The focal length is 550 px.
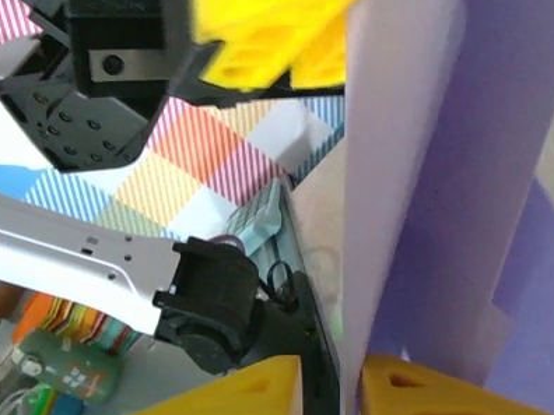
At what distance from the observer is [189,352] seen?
1.430 ft

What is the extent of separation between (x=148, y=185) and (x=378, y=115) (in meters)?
0.691

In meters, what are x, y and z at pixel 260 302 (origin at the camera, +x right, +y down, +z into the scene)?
(-0.013, 0.081, 0.476)

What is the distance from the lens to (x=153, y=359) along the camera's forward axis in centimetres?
76.3

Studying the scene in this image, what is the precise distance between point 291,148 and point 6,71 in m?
0.495

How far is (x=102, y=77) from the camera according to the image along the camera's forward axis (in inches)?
6.18

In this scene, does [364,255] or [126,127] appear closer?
[364,255]

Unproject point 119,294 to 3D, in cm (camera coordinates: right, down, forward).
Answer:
(-11.3, 6.2, 41.2)

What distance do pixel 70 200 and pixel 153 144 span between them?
5.15 inches

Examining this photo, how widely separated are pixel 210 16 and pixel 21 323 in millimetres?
833

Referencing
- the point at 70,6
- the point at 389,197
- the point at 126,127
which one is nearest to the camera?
the point at 389,197

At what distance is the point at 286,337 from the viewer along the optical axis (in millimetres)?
469

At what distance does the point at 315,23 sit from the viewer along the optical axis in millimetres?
104

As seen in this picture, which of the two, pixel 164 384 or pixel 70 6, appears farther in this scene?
pixel 164 384

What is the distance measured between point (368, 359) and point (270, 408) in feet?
0.067

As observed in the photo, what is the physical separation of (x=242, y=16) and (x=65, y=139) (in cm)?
19.9

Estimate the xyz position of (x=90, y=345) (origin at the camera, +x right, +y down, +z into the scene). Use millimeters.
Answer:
(-263, 195, 809)

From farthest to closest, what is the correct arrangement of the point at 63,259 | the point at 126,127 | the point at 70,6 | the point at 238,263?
the point at 238,263 → the point at 63,259 → the point at 126,127 → the point at 70,6

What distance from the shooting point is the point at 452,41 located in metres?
0.079

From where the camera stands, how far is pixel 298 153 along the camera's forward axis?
75.6 cm

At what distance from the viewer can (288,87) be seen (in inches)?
5.89

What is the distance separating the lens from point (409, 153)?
82mm
